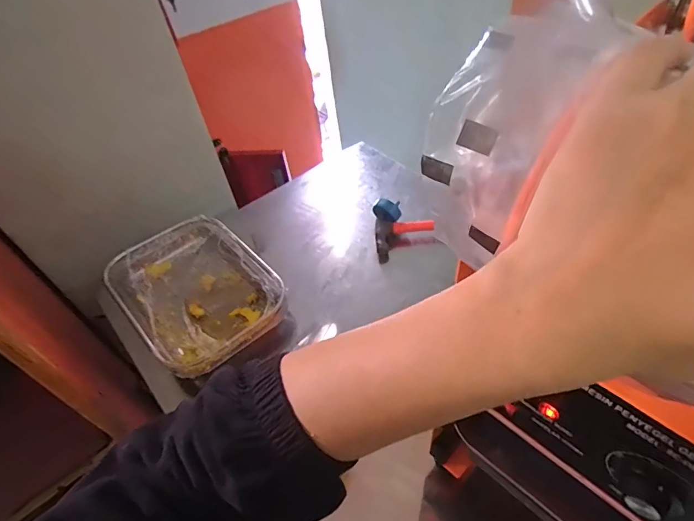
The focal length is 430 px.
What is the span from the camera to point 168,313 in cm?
76.1

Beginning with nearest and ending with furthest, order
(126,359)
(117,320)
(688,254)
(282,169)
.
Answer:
(688,254) < (126,359) < (117,320) < (282,169)

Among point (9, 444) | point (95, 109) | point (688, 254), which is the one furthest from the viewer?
point (9, 444)

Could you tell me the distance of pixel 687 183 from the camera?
11.1 cm

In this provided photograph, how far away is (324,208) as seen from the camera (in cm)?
153.7

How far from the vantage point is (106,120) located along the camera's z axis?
740mm

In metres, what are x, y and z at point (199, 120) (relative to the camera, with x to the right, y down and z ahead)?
(-0.340, -0.324, 1.043)

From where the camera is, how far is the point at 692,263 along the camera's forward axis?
0.109m

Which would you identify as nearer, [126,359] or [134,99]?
[134,99]

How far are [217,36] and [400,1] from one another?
3.123 ft

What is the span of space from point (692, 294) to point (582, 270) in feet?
0.091

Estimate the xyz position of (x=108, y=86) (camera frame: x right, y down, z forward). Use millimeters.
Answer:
(-357, -262, 686)

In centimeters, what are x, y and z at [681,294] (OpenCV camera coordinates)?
(9.1, 0.9, 11.1)

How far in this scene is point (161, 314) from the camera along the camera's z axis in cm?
75.9

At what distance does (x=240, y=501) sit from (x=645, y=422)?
0.217 m

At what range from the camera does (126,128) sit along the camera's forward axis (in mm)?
808

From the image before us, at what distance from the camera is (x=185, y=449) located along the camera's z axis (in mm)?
207

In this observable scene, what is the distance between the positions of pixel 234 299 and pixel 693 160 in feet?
2.410

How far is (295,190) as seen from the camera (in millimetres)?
1019

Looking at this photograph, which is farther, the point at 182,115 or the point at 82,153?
the point at 182,115

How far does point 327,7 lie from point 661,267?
1.747m

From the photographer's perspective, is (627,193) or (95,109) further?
(95,109)

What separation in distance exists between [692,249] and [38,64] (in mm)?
616
